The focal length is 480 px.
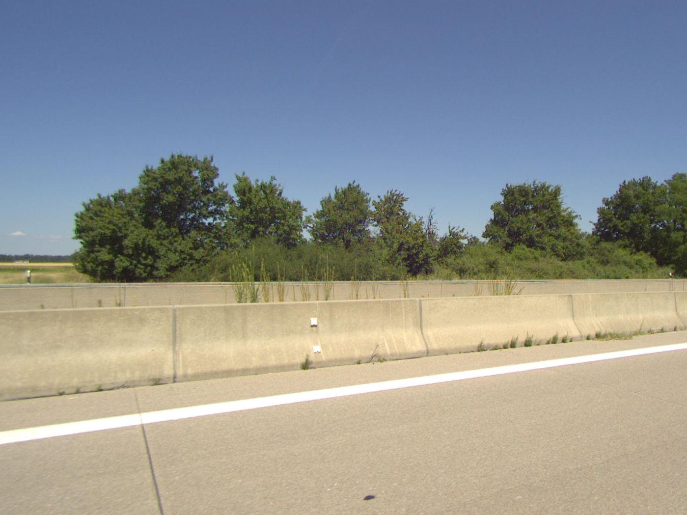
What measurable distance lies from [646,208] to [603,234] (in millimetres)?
6068

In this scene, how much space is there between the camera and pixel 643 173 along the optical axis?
5667cm

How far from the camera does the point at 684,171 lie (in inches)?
2242

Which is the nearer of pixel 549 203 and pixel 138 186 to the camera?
pixel 138 186

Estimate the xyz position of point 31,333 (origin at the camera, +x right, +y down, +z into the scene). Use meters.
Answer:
(-3.20, 0.75, 5.31)

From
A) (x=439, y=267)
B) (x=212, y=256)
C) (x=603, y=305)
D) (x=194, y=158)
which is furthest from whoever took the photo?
(x=439, y=267)

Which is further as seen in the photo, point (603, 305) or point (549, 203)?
point (549, 203)

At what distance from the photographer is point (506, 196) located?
5128 centimetres

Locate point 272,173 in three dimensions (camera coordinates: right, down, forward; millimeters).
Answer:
(-5464, -6335, 38545)

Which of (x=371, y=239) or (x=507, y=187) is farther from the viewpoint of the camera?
(x=507, y=187)

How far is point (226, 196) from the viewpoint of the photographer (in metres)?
34.0

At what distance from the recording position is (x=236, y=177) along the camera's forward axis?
3820 cm

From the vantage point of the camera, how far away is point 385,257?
36.6 metres

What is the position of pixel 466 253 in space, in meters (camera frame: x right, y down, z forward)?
(10.91, -0.37, 42.11)

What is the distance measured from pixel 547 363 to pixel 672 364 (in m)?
1.85

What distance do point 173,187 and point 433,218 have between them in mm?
22326

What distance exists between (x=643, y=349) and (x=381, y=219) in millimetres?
31903

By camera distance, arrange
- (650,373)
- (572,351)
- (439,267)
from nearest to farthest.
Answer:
(650,373) < (572,351) < (439,267)

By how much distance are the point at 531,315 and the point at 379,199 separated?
33477 millimetres

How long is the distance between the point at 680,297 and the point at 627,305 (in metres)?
2.12

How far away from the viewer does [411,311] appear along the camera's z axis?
7.30m

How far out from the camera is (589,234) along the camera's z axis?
5960cm

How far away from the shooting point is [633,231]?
55561 millimetres
